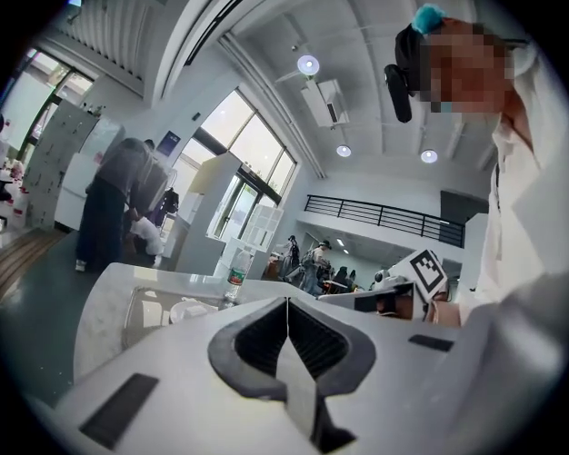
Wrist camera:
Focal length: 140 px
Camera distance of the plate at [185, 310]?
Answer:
approx. 0.31m
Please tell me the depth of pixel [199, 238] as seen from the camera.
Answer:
approx. 1.61m
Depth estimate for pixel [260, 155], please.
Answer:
approx. 4.08m
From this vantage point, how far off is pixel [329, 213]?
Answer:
approx. 5.33m
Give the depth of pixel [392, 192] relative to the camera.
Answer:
approx. 4.24m
